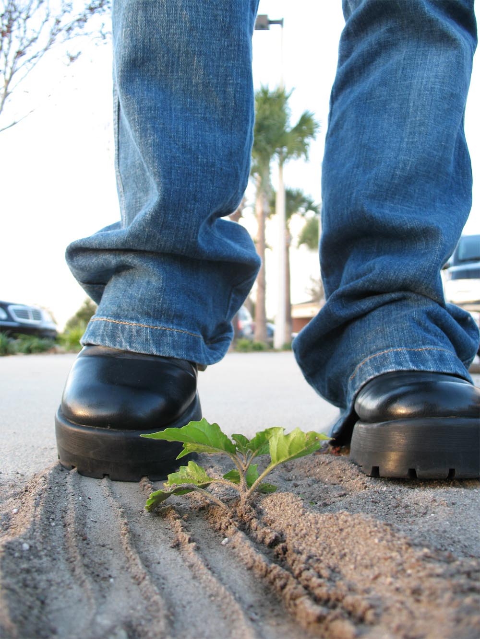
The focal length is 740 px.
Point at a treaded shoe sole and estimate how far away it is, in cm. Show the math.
Location: (120, 450)
Opposite edges: (57, 450), (191, 456)
Size in the image = sqrt((191 - 57)**2 + (456 - 450)**2) = 134 px
Physical size ~ 10.7 cm
Distance = focal length * physical size / size in the image = 740 * 10.7 / 134 = 59.1 cm
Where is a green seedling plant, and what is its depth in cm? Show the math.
Location: (237, 456)
Opposite edges: (151, 493), (328, 437)
Size in the image = sqrt((328 - 151)**2 + (493 - 437)**2) = 186 px
Physical size ~ 12.8 cm
Distance = focal length * physical size / size in the image = 740 * 12.8 / 186 = 50.9 cm
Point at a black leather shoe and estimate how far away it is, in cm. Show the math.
Location: (124, 413)
Opposite edges: (59, 458), (195, 365)
Size in the image = sqrt((195 - 59)**2 + (458 - 365)**2) = 165 px
Physical size ~ 13.5 cm
Distance = focal length * physical size / size in the image = 740 * 13.5 / 165 = 60.5 cm
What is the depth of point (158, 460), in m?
0.595
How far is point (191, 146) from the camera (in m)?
0.649
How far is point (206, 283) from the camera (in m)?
0.696
